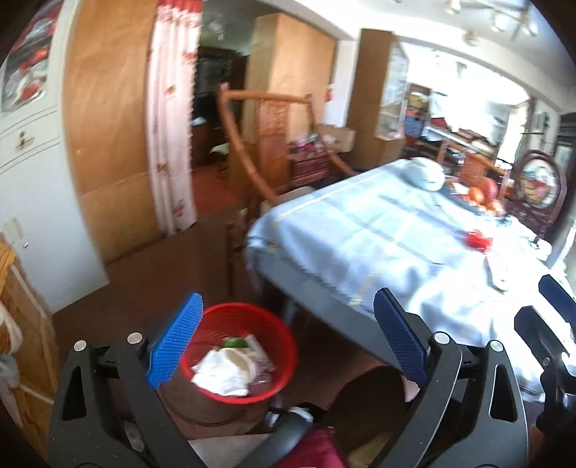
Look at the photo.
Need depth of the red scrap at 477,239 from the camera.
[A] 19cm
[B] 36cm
B
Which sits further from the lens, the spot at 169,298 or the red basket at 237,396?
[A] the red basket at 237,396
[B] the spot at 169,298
B
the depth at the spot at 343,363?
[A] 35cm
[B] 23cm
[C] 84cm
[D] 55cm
C
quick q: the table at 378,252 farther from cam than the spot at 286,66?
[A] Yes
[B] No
B
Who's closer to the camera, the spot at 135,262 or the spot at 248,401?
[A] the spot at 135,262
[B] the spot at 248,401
B
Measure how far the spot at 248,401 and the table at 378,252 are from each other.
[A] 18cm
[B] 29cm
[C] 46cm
B
